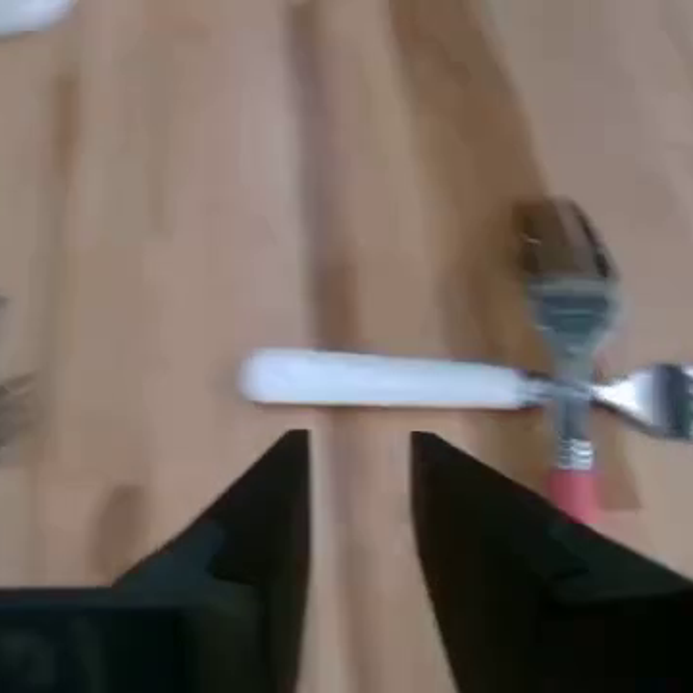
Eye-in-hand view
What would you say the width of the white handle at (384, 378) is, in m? about 0.015m
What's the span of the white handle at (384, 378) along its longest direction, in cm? about 9.3cm
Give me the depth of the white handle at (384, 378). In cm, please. about 19.1cm
